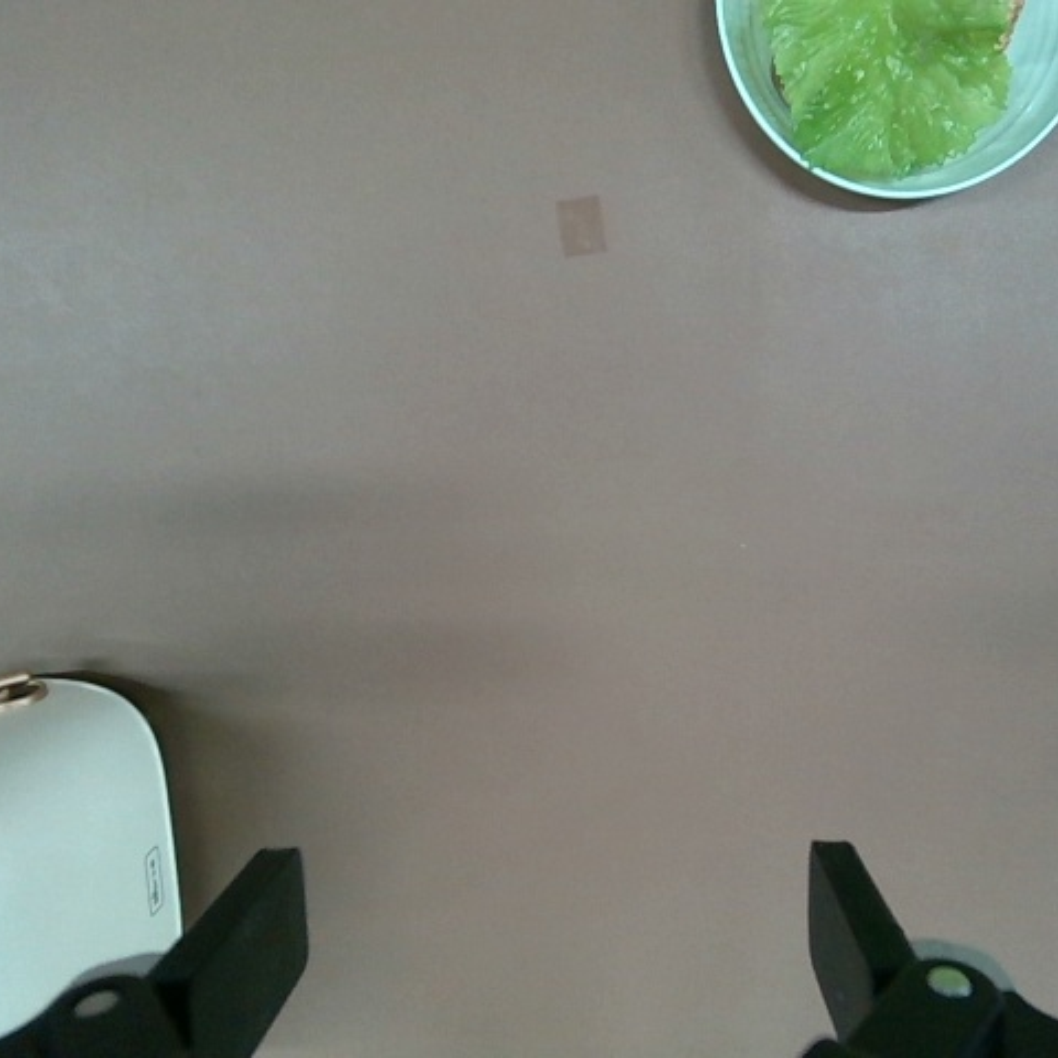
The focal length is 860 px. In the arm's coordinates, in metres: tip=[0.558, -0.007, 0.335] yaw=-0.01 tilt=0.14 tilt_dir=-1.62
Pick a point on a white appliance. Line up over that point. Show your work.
White appliance: pixel (23, 849)
Where the gripper would land: (599, 515)
Gap right in the image ≈ -0.277 m
Gap up in the image ≈ -0.131 m
Image right, in the arm's axes = (cos(yaw), sin(yaw)) = (cos(-0.01), sin(-0.01)) = (1.000, -0.010)
Image up, in the arm's axes = (-sin(yaw), cos(yaw)) = (0.010, 1.000)
Move = gap right * image right + gap up * image up = -0.277 * (1.000, -0.010) + (-0.131) * (0.010, 1.000) = (-0.278, -0.128) m
Goal = tip + move = (0.558, -0.007) + (-0.278, -0.128) = (0.280, -0.135) m
Length of the move = sqrt((-0.278)^2 + (-0.128)^2) = 0.306 m
Lined up already (within 0.02 m)? 0.306 >= 0.02, so no
